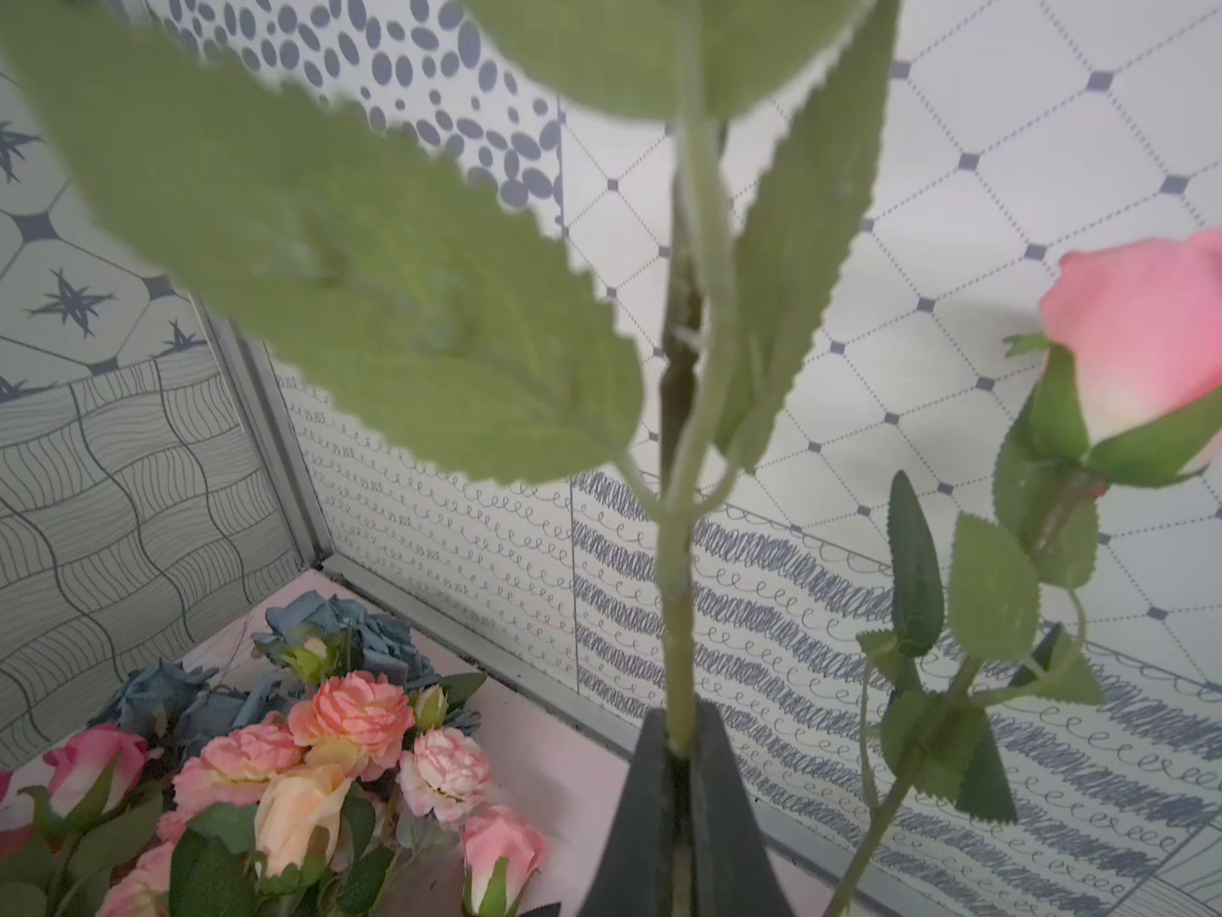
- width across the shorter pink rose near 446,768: 58 mm
